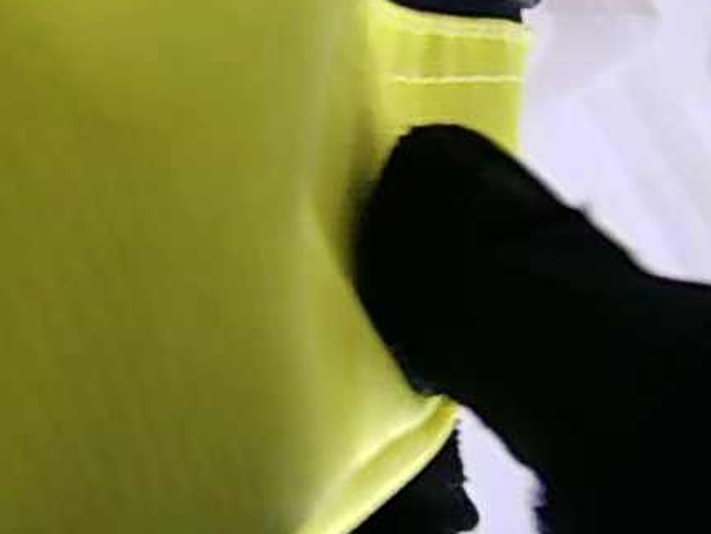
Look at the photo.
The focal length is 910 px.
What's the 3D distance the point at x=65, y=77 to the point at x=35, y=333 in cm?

2.1 cm.

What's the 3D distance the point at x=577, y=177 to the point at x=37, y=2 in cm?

58.2 cm.

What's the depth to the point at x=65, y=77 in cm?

7.1 cm.

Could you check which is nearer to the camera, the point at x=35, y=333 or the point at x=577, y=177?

The point at x=35, y=333.

